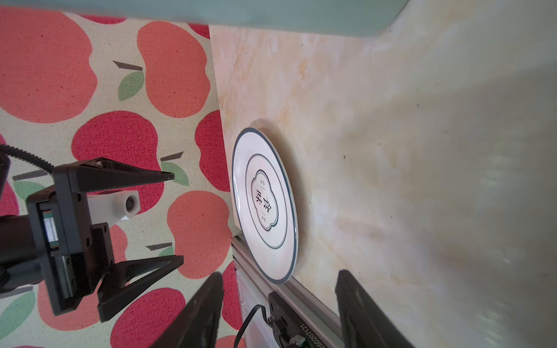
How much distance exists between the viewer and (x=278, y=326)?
0.27 meters

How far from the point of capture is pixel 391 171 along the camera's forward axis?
117 mm

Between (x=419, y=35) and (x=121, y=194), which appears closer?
(x=419, y=35)

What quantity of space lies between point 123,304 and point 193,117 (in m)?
0.35

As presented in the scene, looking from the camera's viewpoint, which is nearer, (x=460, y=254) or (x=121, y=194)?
(x=460, y=254)

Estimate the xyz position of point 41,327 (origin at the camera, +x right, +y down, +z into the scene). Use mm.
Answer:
(-391, 237, 339)

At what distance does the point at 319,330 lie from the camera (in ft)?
0.70

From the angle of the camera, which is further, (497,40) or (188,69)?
(188,69)

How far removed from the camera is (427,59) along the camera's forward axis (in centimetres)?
9.2

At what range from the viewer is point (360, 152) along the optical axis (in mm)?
133

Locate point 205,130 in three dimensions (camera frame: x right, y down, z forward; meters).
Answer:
(-0.167, -0.095, 0.461)

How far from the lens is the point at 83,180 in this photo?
16.8 cm

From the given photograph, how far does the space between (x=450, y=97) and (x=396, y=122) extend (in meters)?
0.03

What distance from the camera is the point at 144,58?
0.40 metres

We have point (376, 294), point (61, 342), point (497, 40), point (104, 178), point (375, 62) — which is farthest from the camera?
point (61, 342)

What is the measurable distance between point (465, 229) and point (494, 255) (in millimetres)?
12

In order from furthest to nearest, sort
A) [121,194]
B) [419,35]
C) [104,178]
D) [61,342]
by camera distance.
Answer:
[61,342]
[121,194]
[104,178]
[419,35]

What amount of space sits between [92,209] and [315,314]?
0.931 feet

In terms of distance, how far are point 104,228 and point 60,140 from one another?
0.24 metres

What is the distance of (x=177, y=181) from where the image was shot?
0.43 meters

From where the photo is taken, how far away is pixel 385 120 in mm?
115

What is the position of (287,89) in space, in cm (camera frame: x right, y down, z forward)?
(0.9, -7.8, 19.4)

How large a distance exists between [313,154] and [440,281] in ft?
0.36
